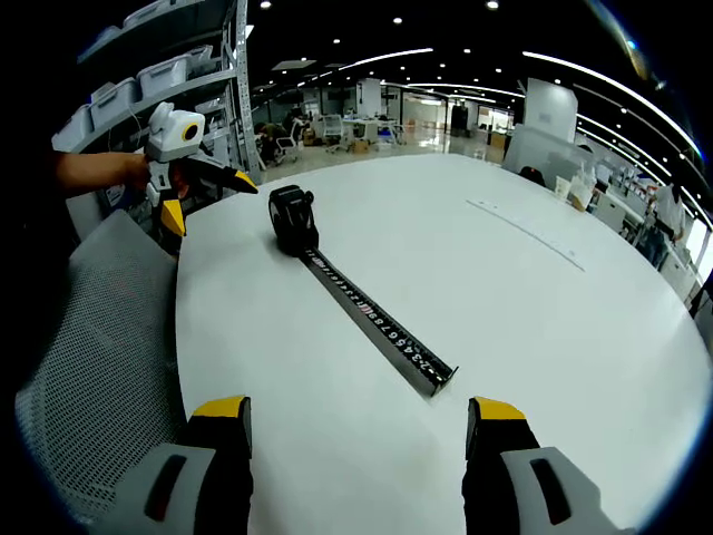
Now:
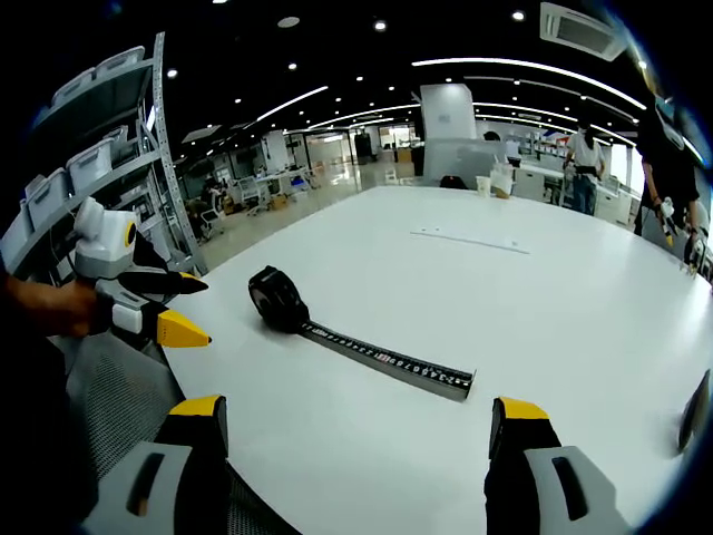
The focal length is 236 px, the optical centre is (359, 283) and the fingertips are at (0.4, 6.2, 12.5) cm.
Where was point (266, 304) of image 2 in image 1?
[277, 220]
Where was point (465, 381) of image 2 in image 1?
[439, 375]
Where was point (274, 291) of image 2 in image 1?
[285, 206]
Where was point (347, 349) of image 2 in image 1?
[334, 286]
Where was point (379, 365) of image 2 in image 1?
[358, 314]
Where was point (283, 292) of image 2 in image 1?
[294, 210]
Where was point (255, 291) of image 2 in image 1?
[272, 204]
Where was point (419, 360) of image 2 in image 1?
[401, 327]
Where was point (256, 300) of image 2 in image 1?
[272, 214]
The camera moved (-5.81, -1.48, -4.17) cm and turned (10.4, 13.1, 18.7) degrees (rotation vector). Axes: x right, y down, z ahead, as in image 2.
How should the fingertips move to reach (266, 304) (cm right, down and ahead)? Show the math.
Same point in image 1: (277, 220)
Lens distortion: small
Without the rotation = (277, 220) rotated by (-10.4, -13.1, -18.7) degrees = (202, 300)
Parallax in x = 202 - 266 = -64 px
Pixels from centre = 202 - 359 = -157 px
Depth = (focal length × move right - pixels from centre × move ahead) / parallax = (236 × (-5.81) - (-157) × (-4.17)) / (-64) = (-1371.16 - 654.69) / (-64) = -2025.85 / (-64) = 31.7 cm
Right of the camera ≈ -13.2 cm
Down from the camera ≈ 3.0 cm
From the fingertips = (right, down, depth) - fingertips = (-13.2, 3.0, 31.7) - (0.4, 6.2, 12.5) = (-13.6, -3.2, 19.2) cm
Would the fingertips close on that exact spot? no
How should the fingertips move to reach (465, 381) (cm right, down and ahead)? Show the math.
Same point in image 1: (439, 375)
Lens distortion: too large to triangulate
Estimated depth ≈ 20.6 cm
Right of the camera ≈ 10.6 cm
Down from the camera ≈ 9.8 cm
From the fingertips = (right, down, depth) - fingertips = (10.6, 9.8, 20.6) - (0.4, 6.2, 12.5) = (10.2, 3.6, 8.1) cm
Would the fingertips close on that exact spot? no
